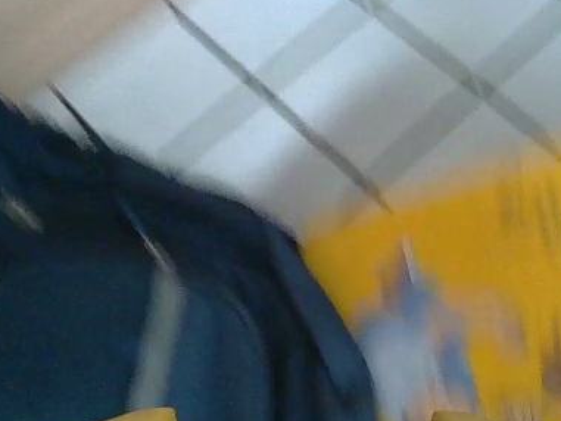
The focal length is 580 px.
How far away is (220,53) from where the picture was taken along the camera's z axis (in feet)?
1.320

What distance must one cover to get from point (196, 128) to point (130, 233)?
0.110 m

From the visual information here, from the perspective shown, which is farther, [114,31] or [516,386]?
[114,31]

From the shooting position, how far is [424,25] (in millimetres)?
396

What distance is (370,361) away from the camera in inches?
9.43

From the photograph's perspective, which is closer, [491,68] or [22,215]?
[22,215]

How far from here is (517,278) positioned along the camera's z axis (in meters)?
0.206

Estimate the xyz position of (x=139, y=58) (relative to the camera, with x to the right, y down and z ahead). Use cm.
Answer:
(-9.7, -10.5, 40.6)

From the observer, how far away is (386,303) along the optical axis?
0.242 meters

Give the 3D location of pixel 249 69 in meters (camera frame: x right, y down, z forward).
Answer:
(-0.021, -0.094, 0.394)

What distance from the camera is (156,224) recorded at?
0.960 ft

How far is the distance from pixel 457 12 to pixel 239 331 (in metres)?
0.271

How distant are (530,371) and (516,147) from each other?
0.644 ft

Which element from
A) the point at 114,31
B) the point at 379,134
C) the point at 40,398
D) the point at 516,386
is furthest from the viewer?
the point at 114,31

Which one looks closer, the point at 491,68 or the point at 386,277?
the point at 386,277

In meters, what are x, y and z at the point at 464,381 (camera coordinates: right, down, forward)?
(0.068, 0.063, 0.210)

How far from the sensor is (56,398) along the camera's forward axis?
265 millimetres

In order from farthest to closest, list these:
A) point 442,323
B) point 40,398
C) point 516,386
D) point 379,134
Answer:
point 379,134, point 40,398, point 442,323, point 516,386

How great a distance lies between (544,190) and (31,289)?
238 mm

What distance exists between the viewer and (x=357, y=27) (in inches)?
15.75

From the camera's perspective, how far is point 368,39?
395 millimetres

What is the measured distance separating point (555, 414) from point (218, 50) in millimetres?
311

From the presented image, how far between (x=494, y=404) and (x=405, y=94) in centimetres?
22.7
